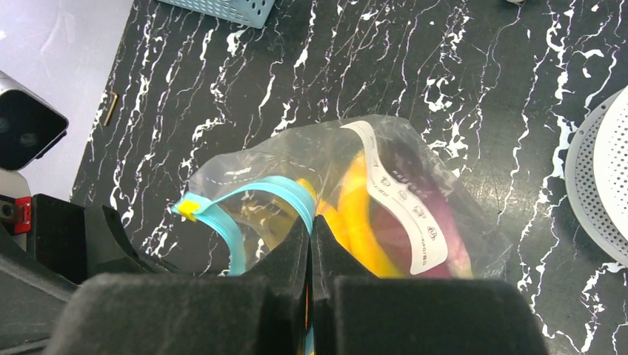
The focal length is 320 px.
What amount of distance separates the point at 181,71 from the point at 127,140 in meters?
0.156

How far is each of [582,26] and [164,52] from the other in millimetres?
576

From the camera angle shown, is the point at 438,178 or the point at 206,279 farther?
the point at 438,178

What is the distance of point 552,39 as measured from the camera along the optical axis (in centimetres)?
33.3

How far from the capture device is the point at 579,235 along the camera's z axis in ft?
0.996

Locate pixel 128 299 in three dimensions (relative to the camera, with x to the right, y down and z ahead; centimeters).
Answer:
(-1.9, 1.2, 3.3)

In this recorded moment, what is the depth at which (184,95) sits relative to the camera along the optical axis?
51.2 cm

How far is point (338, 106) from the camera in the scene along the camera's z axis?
1.350ft

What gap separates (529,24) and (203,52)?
443mm

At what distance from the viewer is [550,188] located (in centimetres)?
31.7

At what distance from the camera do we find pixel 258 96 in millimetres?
459

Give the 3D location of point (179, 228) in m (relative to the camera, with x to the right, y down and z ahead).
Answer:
(-0.204, 0.071, 0.483)

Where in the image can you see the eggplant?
(414, 185)

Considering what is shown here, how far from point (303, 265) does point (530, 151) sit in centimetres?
33.2

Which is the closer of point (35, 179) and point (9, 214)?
point (9, 214)

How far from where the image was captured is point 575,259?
0.302 metres

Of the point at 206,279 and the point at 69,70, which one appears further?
the point at 69,70

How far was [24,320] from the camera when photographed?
111 mm
